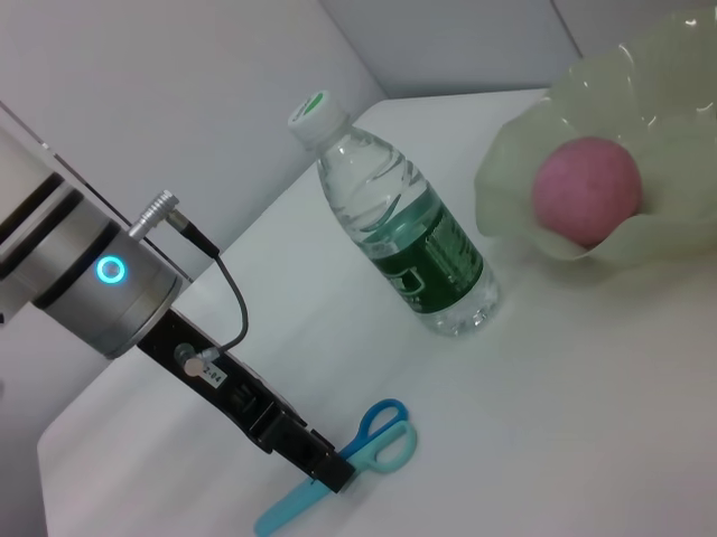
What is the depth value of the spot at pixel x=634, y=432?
0.322 metres
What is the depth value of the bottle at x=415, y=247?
0.407 metres
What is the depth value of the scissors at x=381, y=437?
0.417 metres
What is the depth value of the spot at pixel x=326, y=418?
0.475 metres
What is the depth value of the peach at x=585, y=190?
0.398 metres
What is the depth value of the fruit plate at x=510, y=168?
0.476 metres
